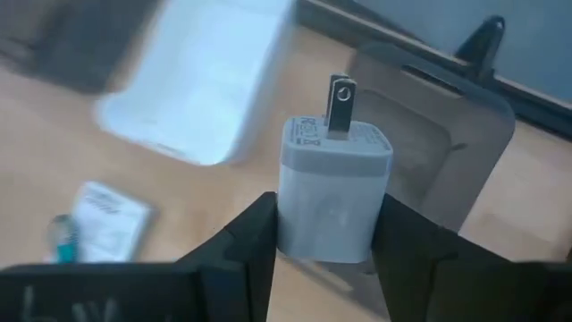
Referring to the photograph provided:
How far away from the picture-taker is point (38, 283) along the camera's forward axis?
3.4 cm

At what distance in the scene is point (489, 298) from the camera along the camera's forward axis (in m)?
0.043

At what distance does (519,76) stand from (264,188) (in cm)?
29.8

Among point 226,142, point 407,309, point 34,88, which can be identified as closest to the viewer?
point 407,309

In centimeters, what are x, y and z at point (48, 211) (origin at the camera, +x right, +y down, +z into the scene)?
(-28.1, 6.1, 34.0)

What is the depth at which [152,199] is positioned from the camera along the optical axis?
0.329 metres

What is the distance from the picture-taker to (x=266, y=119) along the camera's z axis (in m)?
0.328

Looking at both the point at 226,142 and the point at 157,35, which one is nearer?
the point at 226,142

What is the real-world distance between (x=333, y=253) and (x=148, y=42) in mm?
298

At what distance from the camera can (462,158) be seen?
0.293 m

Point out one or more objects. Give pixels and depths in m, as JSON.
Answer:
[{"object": "grey bin", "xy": [438, 152], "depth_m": 0.300}, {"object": "small white plug-in charger", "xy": [332, 189], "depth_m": 0.084}]

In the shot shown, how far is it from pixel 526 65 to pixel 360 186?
343 millimetres

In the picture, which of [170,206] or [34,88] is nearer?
[170,206]

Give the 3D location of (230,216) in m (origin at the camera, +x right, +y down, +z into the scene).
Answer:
(-0.061, 0.061, 0.318)

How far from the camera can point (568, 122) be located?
0.928ft

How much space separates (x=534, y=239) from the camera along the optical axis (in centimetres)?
28.2

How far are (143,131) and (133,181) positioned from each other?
9.9cm

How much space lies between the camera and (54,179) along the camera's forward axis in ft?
1.132
